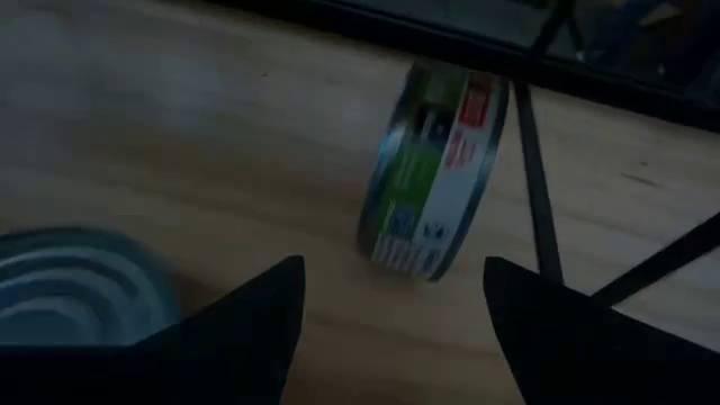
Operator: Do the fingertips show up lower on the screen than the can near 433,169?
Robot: Yes.
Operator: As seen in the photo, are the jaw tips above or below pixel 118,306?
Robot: The jaw tips appear above pixel 118,306 in the photo.
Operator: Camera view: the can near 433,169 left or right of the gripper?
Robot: Going by the photo, right.
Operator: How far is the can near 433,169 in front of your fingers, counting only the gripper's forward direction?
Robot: It's 0.5 in.
